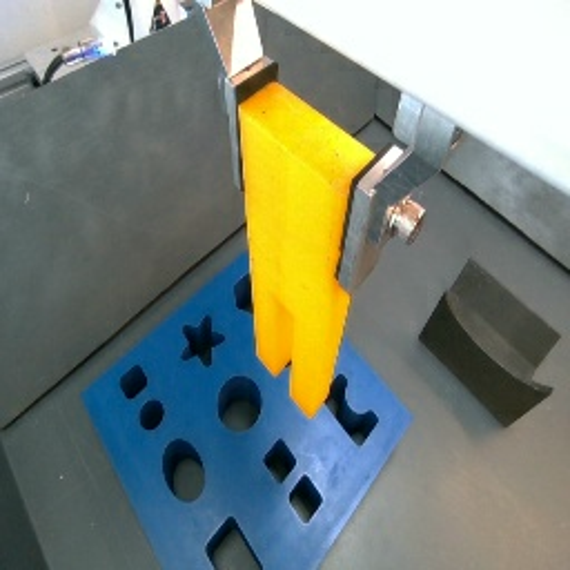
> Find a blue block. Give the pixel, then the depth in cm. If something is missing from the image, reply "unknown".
(201, 446), 31.3 cm
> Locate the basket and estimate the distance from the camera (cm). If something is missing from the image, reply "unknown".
unknown
